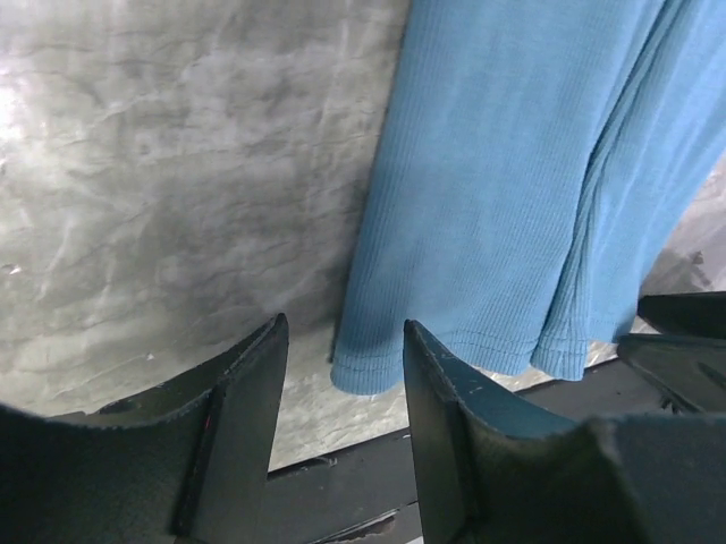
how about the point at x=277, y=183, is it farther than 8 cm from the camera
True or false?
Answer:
True.
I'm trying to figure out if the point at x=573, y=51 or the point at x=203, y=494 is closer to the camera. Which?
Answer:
The point at x=203, y=494.
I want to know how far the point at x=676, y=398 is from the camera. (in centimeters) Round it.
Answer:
Approx. 21 cm.
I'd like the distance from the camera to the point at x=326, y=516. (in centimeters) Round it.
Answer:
Approx. 23 cm.
